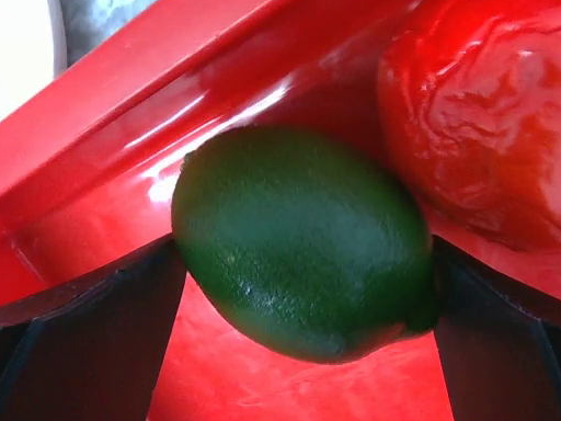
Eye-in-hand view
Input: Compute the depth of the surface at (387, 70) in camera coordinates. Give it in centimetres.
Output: It's 10.1 centimetres away.
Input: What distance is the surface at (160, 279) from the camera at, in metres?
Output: 0.132 metres.
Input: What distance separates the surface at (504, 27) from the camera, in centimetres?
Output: Approximately 8.4 centimetres.
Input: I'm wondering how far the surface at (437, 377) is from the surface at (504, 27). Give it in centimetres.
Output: Around 14.5 centimetres.
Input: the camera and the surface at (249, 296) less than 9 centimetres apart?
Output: No
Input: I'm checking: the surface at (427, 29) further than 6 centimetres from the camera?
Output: Yes
